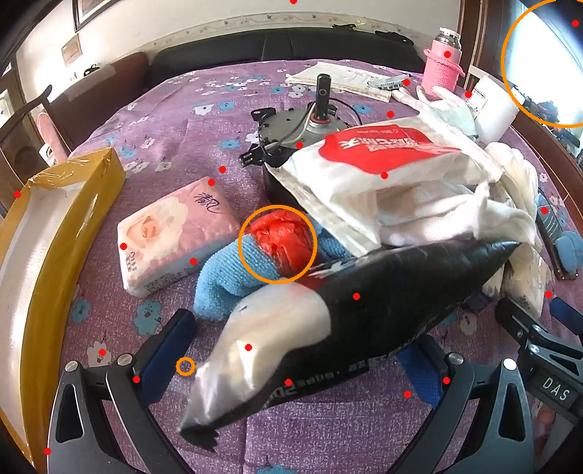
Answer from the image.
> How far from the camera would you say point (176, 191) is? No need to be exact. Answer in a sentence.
The distance between the lens and point (176, 191) is 13 cm.
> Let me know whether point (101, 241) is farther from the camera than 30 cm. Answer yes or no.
no
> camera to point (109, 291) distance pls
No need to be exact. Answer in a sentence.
By my estimate, point (109, 291) is 12 cm from the camera.
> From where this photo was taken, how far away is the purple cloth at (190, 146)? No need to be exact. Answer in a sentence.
The camera depth at the purple cloth at (190, 146) is 21 cm.
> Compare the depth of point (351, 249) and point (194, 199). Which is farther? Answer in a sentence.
For point (351, 249) versus point (194, 199), the deeper object is point (194, 199).
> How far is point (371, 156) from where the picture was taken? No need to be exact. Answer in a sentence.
Relative to the camera, point (371, 156) sits at a depth of 8 cm.
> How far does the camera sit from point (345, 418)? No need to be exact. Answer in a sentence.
The photo places point (345, 418) at a depth of 8 cm.
